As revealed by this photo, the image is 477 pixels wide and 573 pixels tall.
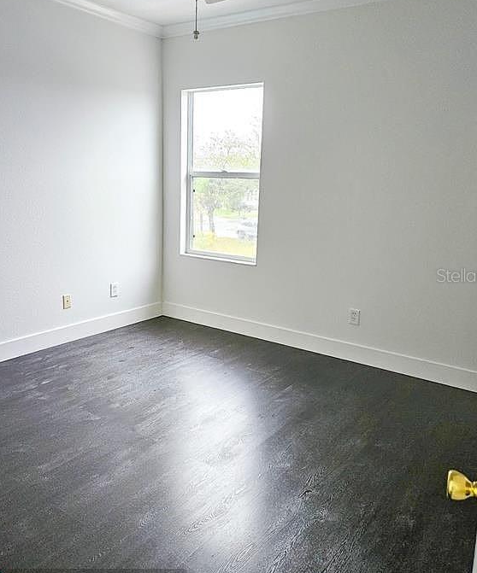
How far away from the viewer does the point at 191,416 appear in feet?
9.48

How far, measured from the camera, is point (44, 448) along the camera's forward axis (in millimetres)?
2519

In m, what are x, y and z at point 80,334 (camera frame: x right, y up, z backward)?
(-1.26, -0.38, -4.13)

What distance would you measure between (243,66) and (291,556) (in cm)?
342

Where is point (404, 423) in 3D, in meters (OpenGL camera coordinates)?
(0.93, -0.76, -2.88)

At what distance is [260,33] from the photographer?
3.83 meters

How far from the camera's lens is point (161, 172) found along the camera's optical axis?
465 centimetres

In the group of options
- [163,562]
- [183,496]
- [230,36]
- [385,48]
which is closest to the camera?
[163,562]

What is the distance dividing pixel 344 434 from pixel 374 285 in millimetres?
1241

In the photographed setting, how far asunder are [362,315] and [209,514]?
2.04 metres

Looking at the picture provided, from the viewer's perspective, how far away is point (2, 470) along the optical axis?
2332mm

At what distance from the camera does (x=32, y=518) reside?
79.5 inches

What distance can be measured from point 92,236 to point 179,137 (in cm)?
117

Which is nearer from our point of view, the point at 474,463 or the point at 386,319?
the point at 474,463

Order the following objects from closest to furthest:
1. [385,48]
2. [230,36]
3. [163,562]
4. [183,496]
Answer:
[163,562]
[183,496]
[385,48]
[230,36]

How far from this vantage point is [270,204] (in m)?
4.01

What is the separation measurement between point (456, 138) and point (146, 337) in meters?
2.71

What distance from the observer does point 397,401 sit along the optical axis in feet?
10.3

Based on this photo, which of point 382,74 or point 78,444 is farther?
point 382,74

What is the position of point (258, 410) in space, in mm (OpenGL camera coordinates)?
(117, -717, -2987)

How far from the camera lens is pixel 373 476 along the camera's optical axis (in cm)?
236

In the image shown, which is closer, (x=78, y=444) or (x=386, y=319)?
(x=78, y=444)

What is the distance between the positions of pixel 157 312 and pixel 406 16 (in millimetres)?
3155
